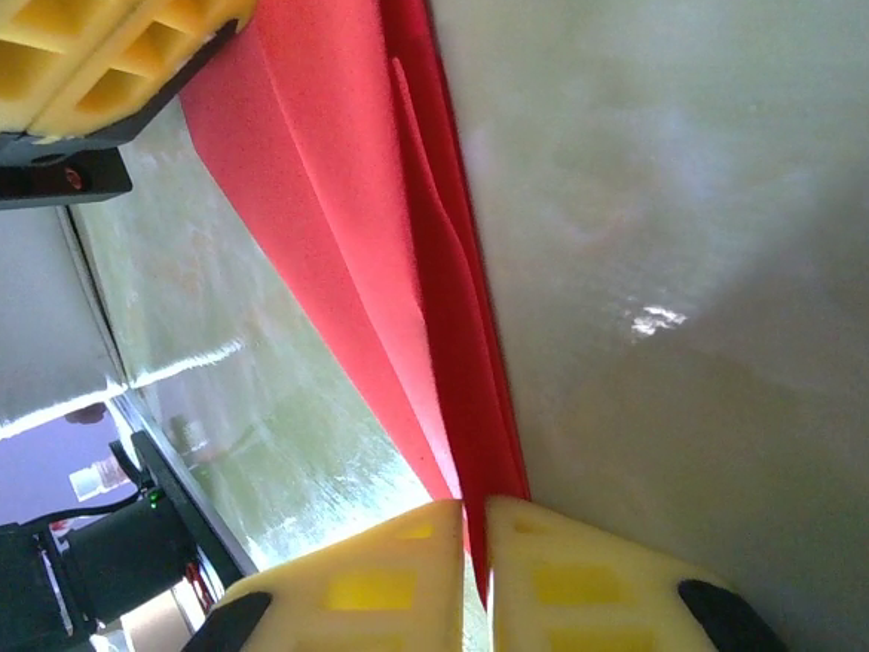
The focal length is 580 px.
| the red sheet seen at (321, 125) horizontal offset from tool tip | left: 2.5 cm |
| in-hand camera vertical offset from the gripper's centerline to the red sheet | up: 5.8 cm |
